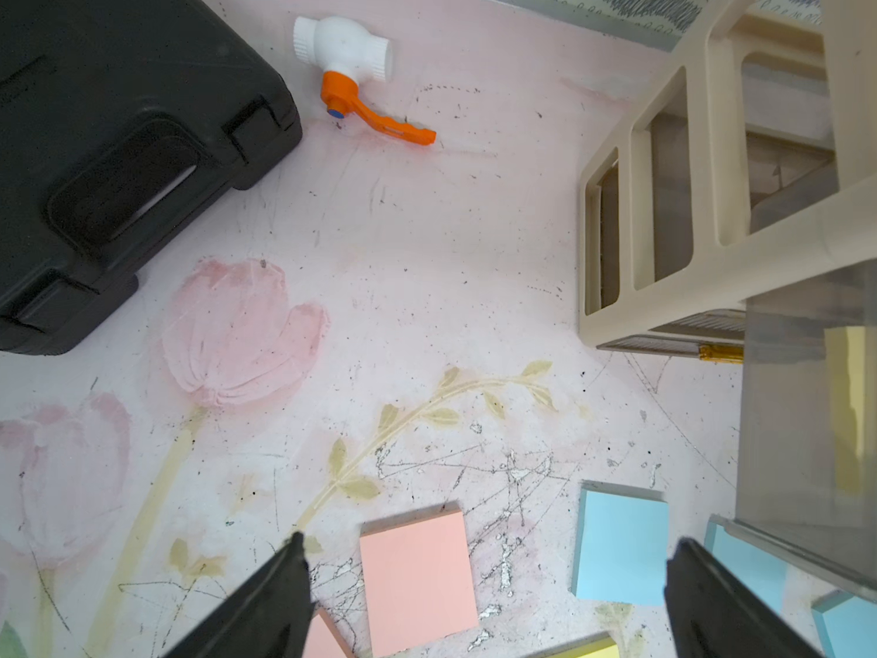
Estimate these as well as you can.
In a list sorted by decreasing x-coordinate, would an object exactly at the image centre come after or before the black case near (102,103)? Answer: Before.
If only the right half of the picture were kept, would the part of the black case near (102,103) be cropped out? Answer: Yes.
